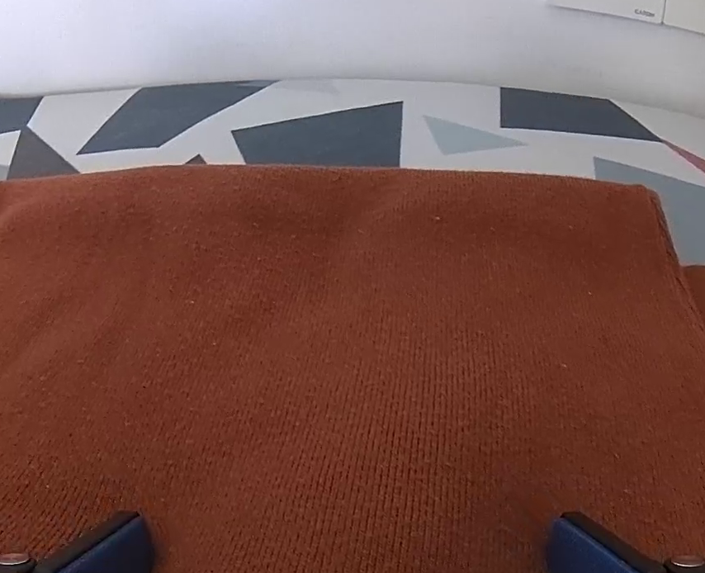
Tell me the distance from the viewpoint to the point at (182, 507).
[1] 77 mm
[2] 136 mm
[2] 136 mm
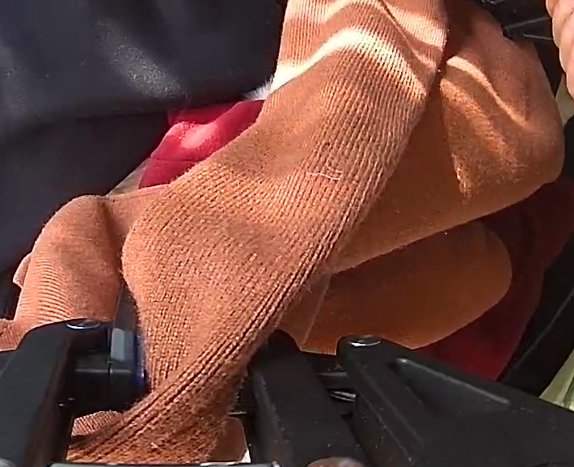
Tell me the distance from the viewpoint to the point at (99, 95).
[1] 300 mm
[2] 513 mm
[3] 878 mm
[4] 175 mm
[1] 300 mm
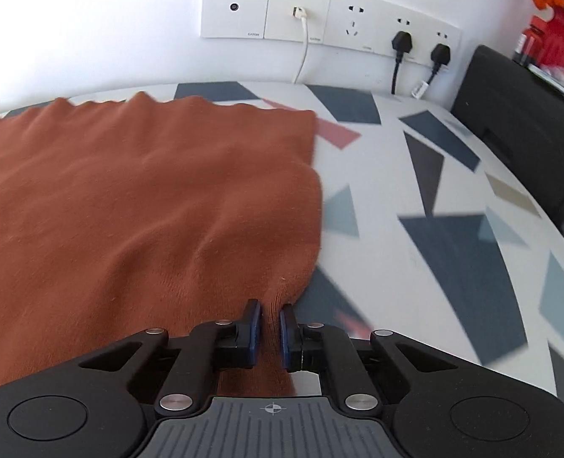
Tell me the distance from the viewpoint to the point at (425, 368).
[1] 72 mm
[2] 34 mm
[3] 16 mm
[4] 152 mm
[1] 72 mm
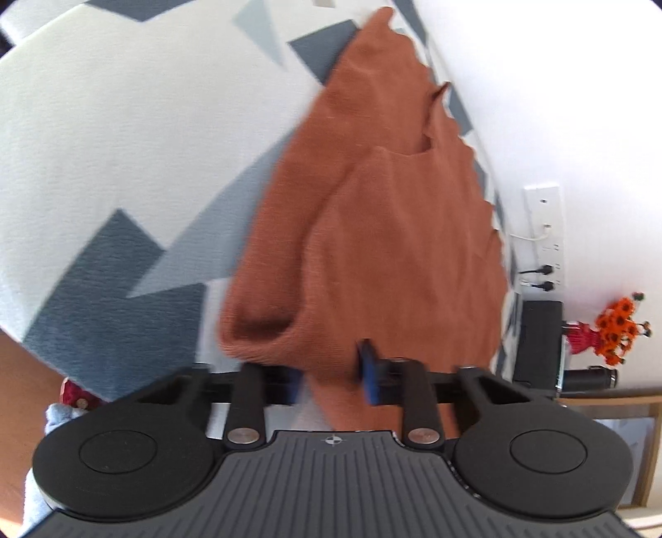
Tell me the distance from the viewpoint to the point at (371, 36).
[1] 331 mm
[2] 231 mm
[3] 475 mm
[2] 231 mm
